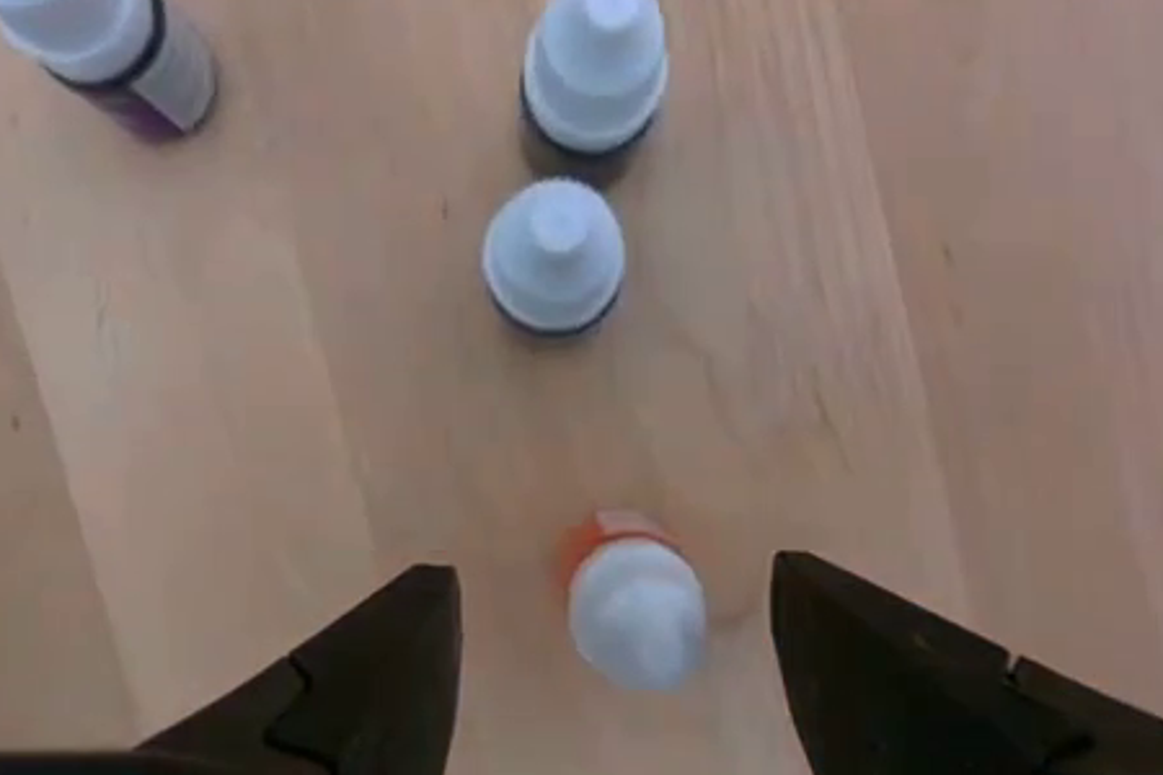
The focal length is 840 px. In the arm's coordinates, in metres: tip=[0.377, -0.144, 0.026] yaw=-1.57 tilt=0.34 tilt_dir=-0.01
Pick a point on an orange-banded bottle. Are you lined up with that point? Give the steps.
Orange-banded bottle: pixel (634, 605)
Where the gripper would land: (620, 582)
Offset right in the image ~ 0.000 m
Offset up in the image ~ 0.001 m
Image right, in the arm's axes = (cos(yaw), sin(yaw)) = (cos(-1.57), sin(-1.57)) = (0.001, -1.000)
Image up, in the arm's axes = (-sin(yaw), cos(yaw)) = (1.000, 0.001)
Move = offset right * image right + offset up * image up = 0.000 * (0.001, -1.000) + 0.001 * (1.000, 0.001) = (0.001, 0.000) m
Target = tip + move = (0.377, -0.144) + (0.001, 0.000) = (0.378, -0.144) m
Distance to move = sqrt(0.001**2 + 0.000**2) = 0.001 m
Lined up (within 0.02 m)? 0.001 < 0.02, so yes
